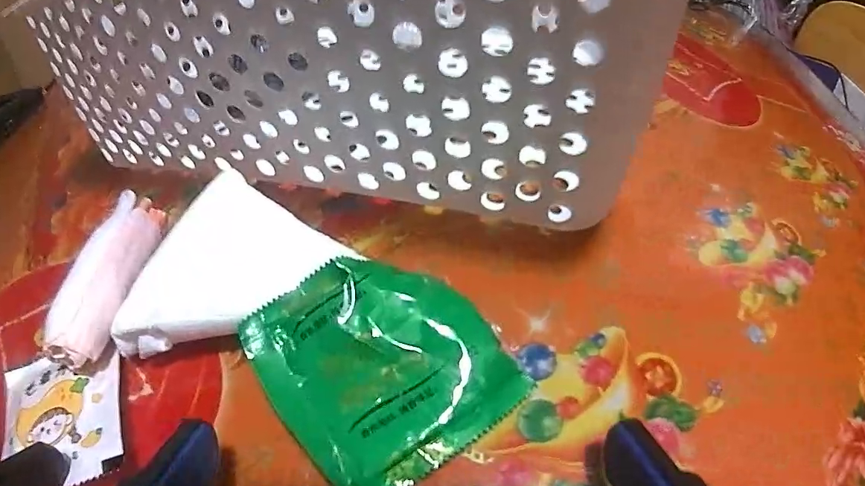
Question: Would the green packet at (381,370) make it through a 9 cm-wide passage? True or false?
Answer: true

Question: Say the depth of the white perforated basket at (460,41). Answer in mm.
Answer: About 104 mm.

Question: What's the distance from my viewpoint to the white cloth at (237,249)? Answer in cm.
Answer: It's 14 cm away.

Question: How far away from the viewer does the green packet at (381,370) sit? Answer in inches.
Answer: Somewhere near 5 in.

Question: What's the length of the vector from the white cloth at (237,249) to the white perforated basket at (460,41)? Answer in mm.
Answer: Roughly 92 mm.

